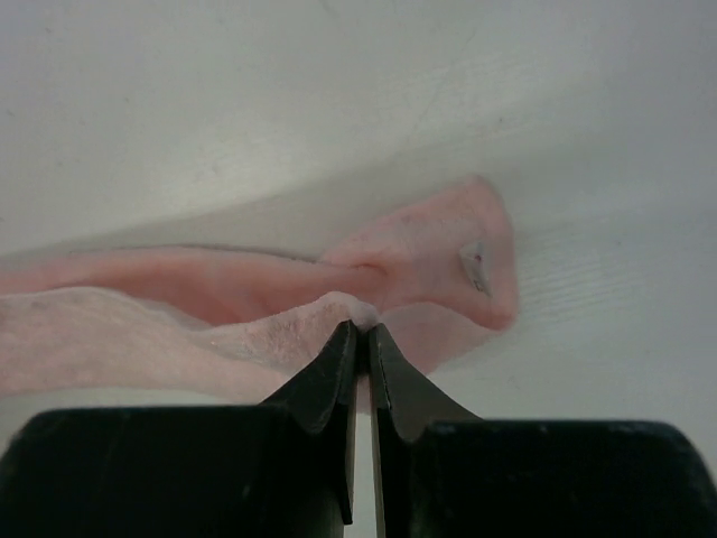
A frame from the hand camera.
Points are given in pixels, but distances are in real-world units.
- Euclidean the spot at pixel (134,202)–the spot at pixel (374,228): 17.7 cm
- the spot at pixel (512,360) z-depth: 28.2 cm
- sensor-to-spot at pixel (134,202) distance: 31.5 cm
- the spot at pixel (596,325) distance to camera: 26.3 cm
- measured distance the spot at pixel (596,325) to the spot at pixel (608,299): 1.7 cm
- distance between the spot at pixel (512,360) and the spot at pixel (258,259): 18.0 cm
